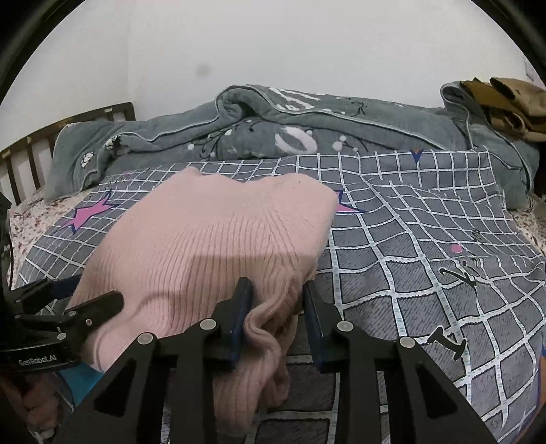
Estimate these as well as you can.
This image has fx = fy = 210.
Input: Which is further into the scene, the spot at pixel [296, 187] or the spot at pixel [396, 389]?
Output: The more distant is the spot at pixel [296, 187].
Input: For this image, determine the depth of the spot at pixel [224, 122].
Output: About 465 millimetres.
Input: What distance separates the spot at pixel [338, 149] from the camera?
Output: Somewhere near 419 millimetres.
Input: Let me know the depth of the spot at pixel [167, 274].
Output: Somewhere near 120 millimetres.
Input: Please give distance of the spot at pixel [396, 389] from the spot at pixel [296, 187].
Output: About 171 millimetres.
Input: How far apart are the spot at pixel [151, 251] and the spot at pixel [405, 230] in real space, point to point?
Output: Estimated: 239 millimetres.
